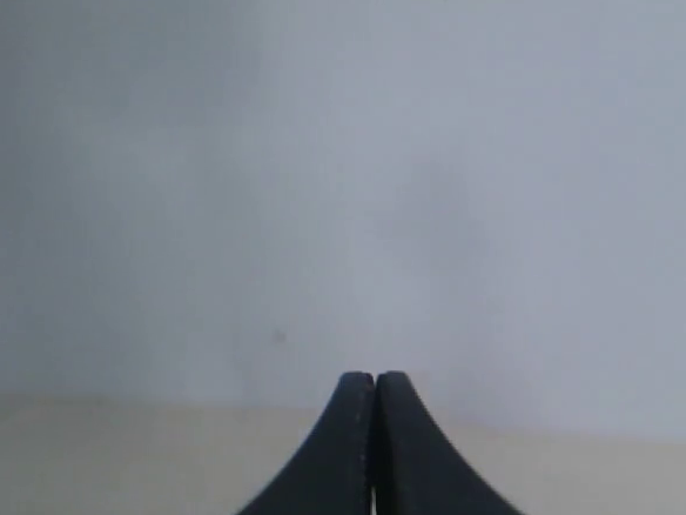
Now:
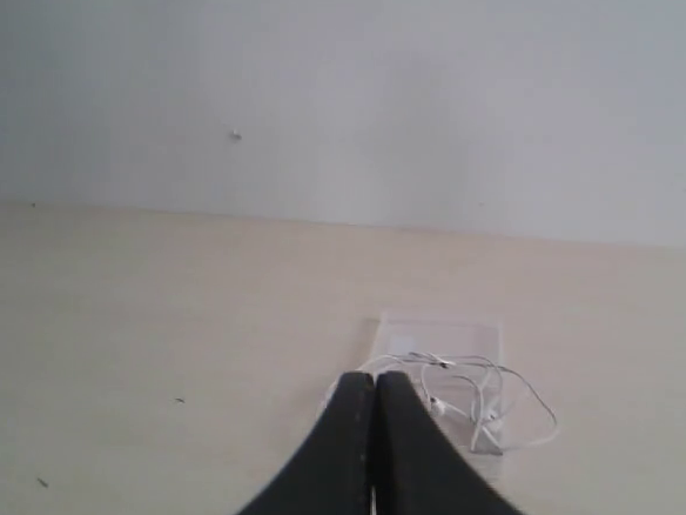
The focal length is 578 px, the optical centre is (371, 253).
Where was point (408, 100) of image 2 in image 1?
[426, 294]
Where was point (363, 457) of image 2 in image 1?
on the gripper
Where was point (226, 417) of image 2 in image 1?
out of view
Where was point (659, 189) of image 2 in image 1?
[656, 367]
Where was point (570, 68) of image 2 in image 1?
[562, 269]
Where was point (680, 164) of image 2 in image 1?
[671, 345]
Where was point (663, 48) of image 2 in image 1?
[639, 254]
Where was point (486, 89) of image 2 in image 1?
[493, 286]
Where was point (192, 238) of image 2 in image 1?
[242, 420]
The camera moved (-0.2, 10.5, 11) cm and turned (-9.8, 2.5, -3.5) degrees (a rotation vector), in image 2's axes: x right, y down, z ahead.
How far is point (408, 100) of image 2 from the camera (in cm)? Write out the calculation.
Same point in image 1: (426, 294)
Lens distortion: small
Corrected for the turn = (426, 294) rotated by (9.8, -2.5, 3.5) degrees = (401, 197)
Disparity in y = 197 - 100 = 97 px
Pixels from centre = 197 - 253 = -56 px
Depth = (focal length * move down - pixels from centre * move ahead) / disparity = (578 * 10.5 - (-56) * 11) / 97 = (6069 - (-616)) / 97 = 6685 / 97 = 68.9 cm
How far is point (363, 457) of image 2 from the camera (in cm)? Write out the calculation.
Same point in image 1: it moves with the camera, so can't triangulate
Depth by eye ~ 8.6 cm
